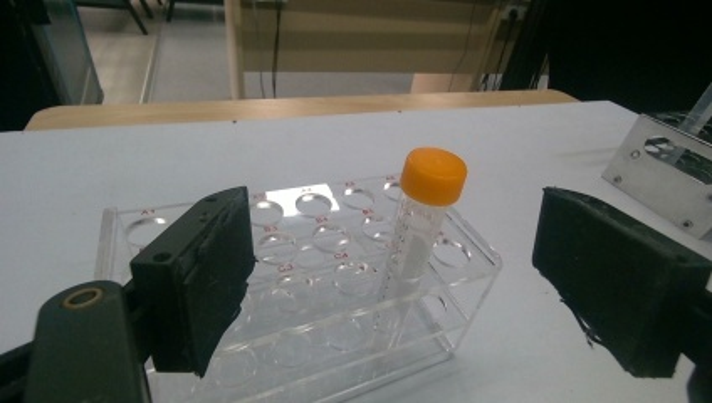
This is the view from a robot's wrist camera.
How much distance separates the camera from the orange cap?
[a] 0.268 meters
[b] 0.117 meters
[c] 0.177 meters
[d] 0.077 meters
[b]
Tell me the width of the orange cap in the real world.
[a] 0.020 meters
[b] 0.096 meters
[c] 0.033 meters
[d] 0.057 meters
[a]
